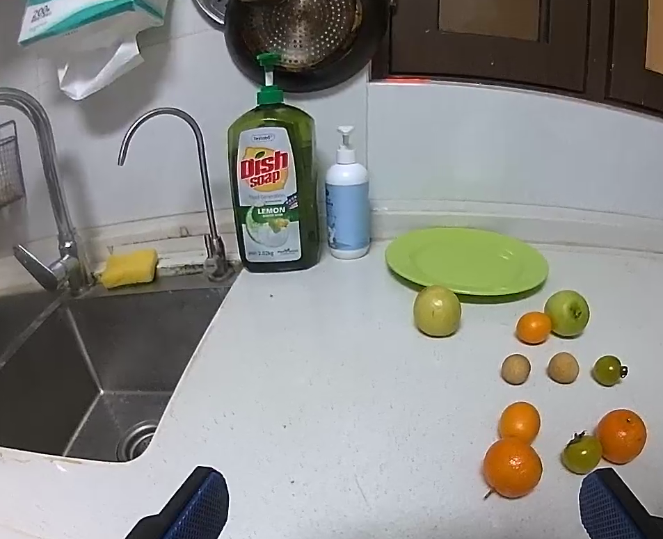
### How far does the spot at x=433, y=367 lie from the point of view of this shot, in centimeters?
Around 37.7cm

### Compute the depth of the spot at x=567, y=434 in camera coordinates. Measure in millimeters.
Around 282mm

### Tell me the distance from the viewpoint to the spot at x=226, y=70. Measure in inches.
Around 23.6in

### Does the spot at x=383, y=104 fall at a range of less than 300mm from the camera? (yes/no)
No

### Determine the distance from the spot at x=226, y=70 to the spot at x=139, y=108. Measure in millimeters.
Around 161mm

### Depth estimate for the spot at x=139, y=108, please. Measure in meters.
Around 0.630m

